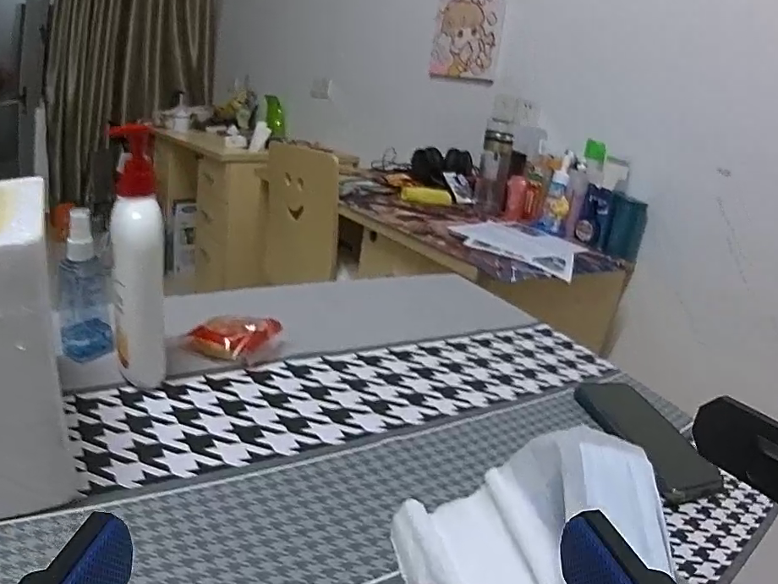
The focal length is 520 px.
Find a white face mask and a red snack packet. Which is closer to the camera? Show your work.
White face mask: at (610, 476), depth ≈ 23.1 cm
Red snack packet: at (235, 336), depth ≈ 44.0 cm
Comparison: 23.1 < 44.0
Closer: white face mask
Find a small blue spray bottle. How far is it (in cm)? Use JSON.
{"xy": [82, 300], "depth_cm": 39.5}
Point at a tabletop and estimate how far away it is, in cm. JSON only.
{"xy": [341, 302], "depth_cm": 59.1}
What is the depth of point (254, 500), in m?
0.30
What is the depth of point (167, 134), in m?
2.35
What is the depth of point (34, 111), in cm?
290.2
